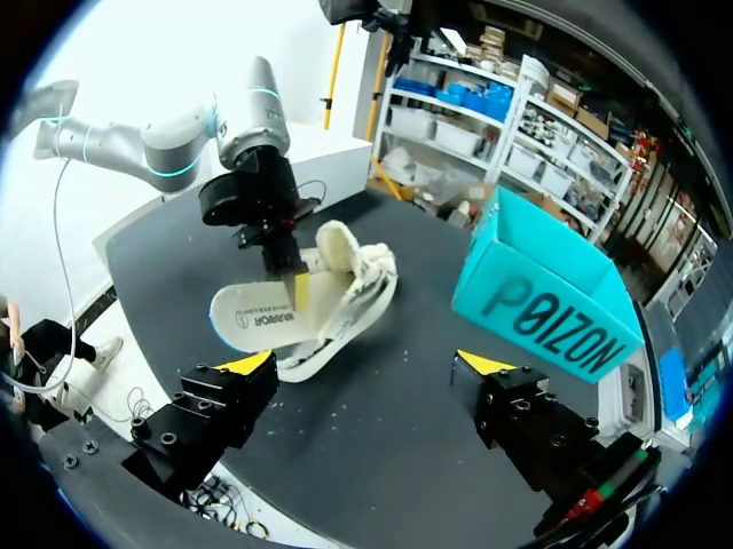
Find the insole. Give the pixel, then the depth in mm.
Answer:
[258,320], 208 mm

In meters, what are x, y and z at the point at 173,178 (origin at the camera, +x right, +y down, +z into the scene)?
(-0.272, -0.130, 0.241)

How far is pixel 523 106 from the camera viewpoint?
131.8cm

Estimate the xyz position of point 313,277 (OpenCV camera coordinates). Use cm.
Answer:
(-6.8, 0.8, 30.0)

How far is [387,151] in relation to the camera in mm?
2450

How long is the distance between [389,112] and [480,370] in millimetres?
2592

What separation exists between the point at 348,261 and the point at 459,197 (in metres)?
1.783

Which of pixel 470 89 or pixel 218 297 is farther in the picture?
pixel 470 89

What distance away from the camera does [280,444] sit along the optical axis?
0.690ft

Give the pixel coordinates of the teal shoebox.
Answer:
[549, 308]

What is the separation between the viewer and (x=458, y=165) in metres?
2.129

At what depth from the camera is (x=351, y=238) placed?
0.993ft

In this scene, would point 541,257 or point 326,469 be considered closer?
point 326,469

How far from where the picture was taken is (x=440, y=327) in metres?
0.370

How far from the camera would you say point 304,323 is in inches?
10.13

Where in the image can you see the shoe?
(351, 286)

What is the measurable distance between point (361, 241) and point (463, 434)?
395 millimetres

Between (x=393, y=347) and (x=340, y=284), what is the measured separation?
0.383 ft

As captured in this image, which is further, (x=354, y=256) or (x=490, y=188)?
(x=490, y=188)

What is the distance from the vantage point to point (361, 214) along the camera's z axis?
0.574m
